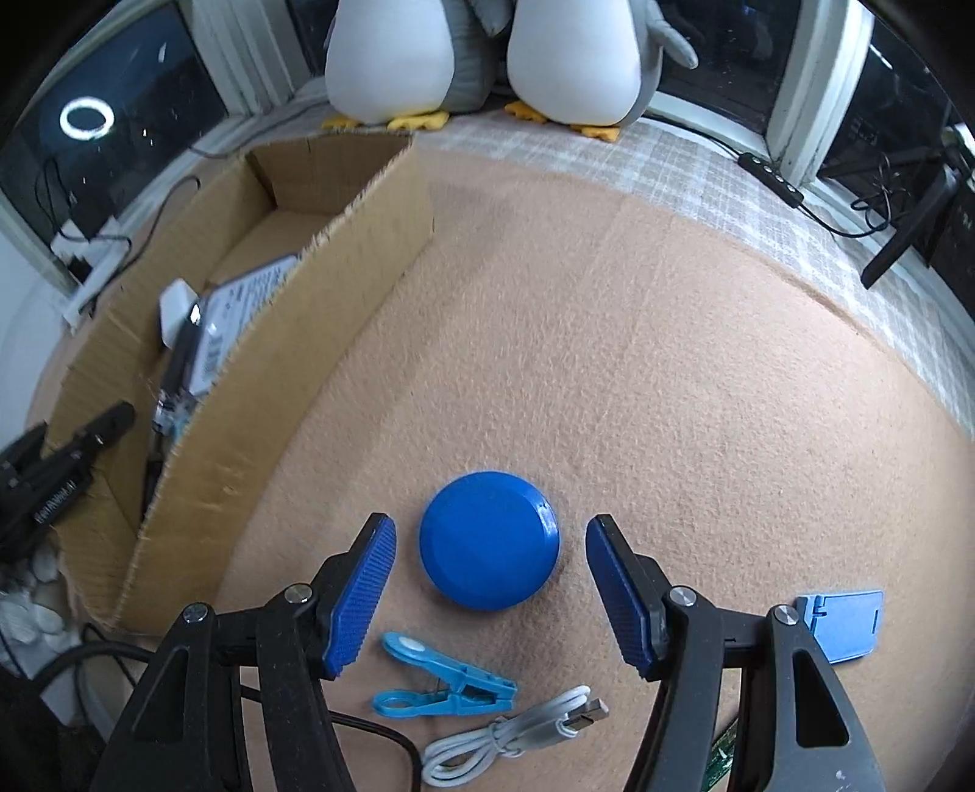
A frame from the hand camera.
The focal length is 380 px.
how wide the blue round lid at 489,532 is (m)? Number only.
0.049
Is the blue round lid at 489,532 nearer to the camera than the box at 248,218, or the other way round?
blue round lid
